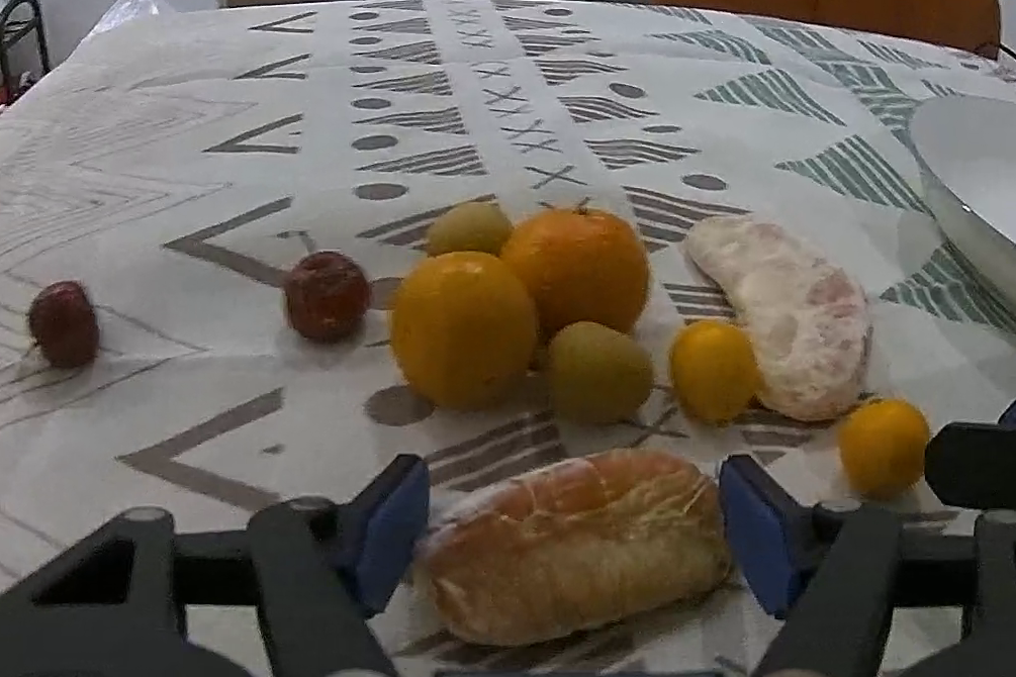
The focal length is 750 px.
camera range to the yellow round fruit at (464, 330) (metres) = 0.176
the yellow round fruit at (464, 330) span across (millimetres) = 36
